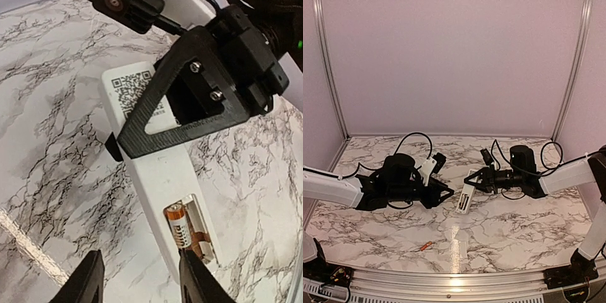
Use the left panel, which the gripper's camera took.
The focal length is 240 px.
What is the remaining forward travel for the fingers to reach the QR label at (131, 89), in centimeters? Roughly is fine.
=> About 8 centimeters.
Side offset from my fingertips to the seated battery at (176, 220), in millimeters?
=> Right by 20 millimeters.
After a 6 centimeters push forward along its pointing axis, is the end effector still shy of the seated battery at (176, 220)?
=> Nope.
